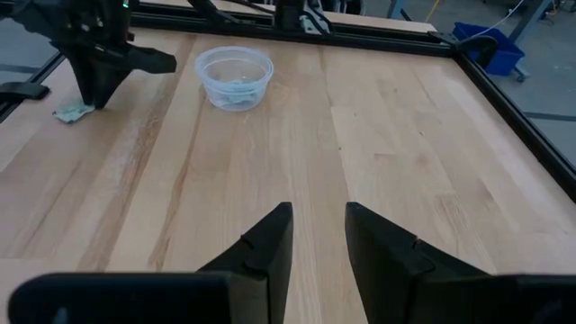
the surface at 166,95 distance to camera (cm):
42.0
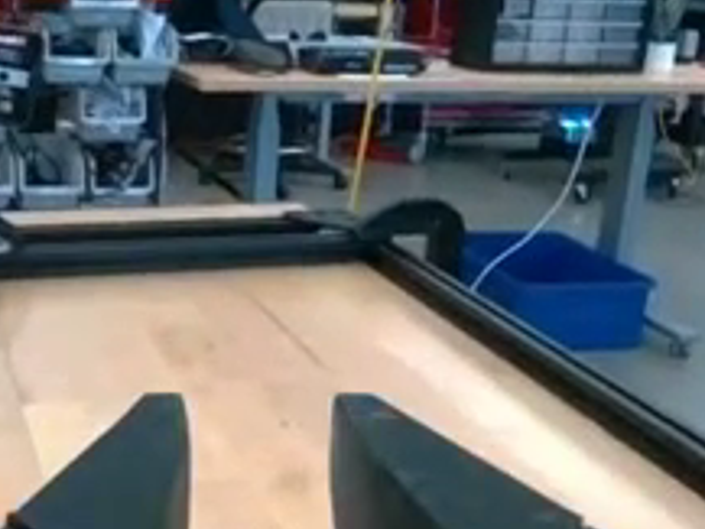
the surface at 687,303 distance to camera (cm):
355.7
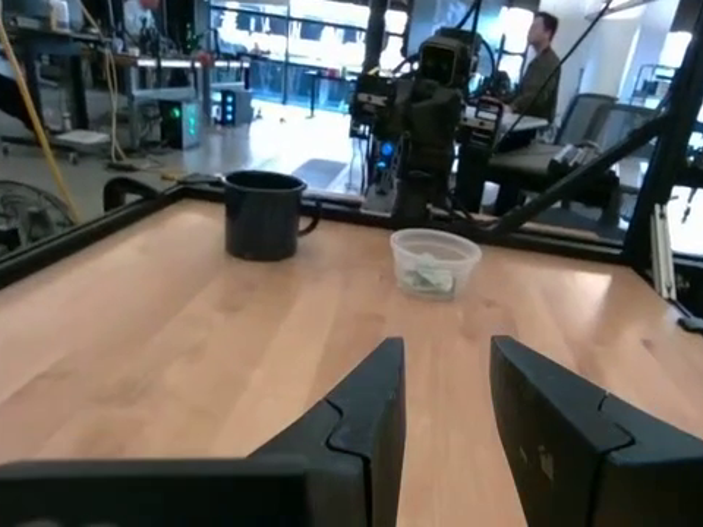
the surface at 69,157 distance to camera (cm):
423.9
